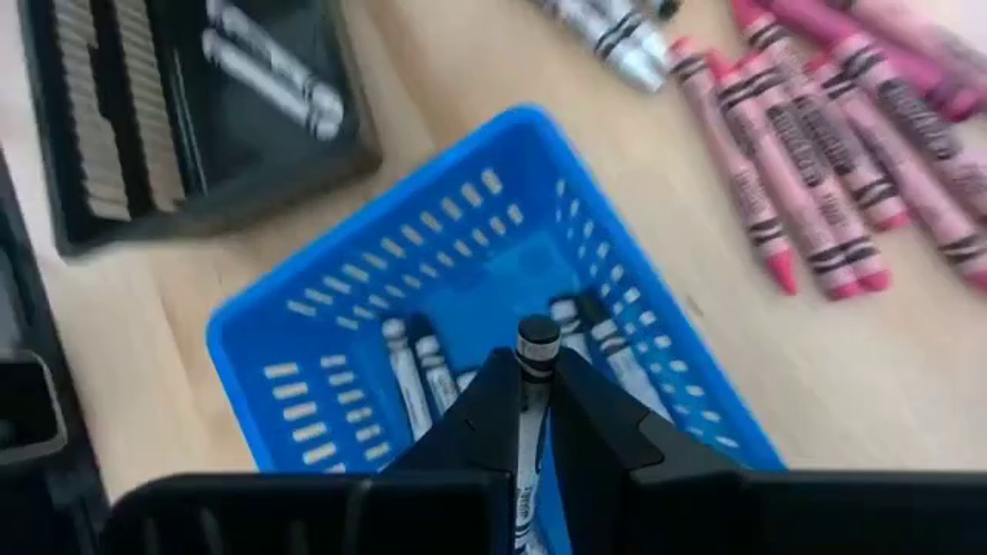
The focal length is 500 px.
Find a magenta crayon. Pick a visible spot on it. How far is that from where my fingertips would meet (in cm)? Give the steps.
Where the fingertips would meet: pixel (538, 366), depth ≈ 10.9 cm
Magenta crayon: pixel (745, 116), depth ≈ 16.1 cm
Forward = object depth - fingertip depth = 16.1 - 10.9 = 5.2 cm
Right of the fingertips ≈ 7.2 cm
Down from the fingertips ≈ -7.2 cm
Straight-line distance = √(forward² + right² + down²) = √(5.2² + 7.2² + (-7.2)²) = 11.4 cm
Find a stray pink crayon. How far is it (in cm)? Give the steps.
Location: (690, 68)
Edge pixels: (679, 41), (796, 291)
Size in the image = √((796 - 679)² + (291 - 41)²) = 276 px
Physical size ≈ 9.2 cm
Distance from the camera = focal length × physical size / size in the image = 500 × 9.2 / 276 = 16.7 cm
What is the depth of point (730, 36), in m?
0.170
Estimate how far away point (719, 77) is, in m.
0.165
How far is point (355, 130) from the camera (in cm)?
14.3
